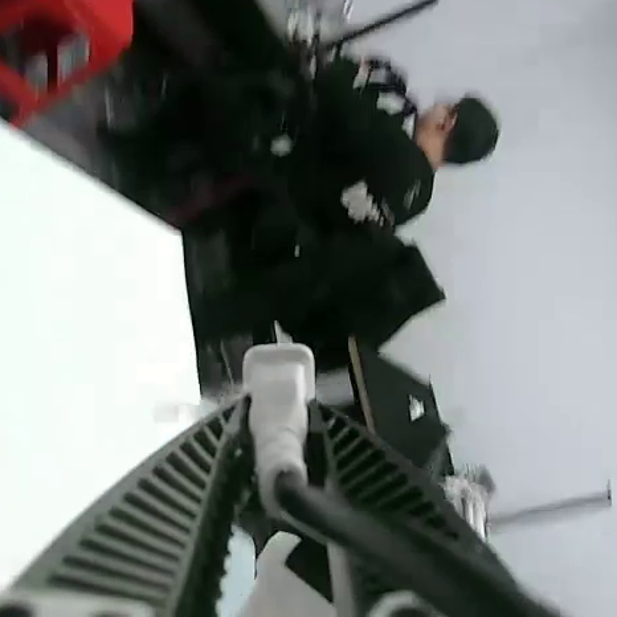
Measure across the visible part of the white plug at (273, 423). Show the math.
True size ~ 1.1 cm
Endpoints: (249, 423), (307, 423)
Apparent size = 307 - 249 = 58 px
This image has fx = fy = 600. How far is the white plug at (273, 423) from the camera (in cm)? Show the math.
Depth = focal length * true size / apparent size = 600 * 1.1 / 58 = 11.4 cm
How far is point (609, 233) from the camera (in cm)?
238.3
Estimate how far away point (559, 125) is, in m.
2.538
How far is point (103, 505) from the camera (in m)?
0.090
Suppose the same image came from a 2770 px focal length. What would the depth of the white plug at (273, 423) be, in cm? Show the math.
Depth = focal length * true size / apparent size = 2770 * 1.1 / 58 = 52.5 cm
